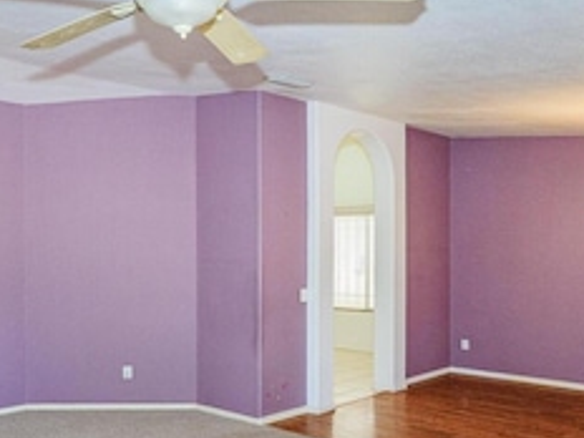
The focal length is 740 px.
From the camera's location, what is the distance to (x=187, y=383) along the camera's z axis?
6132 millimetres

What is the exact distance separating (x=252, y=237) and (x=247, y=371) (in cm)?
106

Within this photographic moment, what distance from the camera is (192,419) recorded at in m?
5.79

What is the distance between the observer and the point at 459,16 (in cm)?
355

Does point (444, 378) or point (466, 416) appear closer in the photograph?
point (466, 416)

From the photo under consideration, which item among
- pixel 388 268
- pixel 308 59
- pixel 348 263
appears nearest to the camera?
pixel 308 59

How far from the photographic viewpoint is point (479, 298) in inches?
327

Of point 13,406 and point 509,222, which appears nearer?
point 13,406

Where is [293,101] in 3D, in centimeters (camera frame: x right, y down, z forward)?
(-2, -95, 611)

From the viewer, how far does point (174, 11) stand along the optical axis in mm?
2148

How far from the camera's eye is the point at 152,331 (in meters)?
6.10

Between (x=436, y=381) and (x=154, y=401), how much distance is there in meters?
3.20

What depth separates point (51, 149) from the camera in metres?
6.04

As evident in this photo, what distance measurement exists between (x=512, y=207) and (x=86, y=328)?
461cm

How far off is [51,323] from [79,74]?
2.18 m

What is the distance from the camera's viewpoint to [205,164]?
6079 mm

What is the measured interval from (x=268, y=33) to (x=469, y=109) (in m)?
2.75

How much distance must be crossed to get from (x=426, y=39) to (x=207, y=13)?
204 cm

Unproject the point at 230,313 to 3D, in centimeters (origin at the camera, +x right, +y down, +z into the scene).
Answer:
(-52, 76, 593)

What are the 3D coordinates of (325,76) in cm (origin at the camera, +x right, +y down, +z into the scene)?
(20, -95, 509)

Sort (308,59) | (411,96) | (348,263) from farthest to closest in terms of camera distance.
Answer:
(348,263), (411,96), (308,59)

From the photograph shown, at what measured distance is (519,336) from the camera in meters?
8.05

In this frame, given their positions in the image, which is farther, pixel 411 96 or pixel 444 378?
pixel 444 378
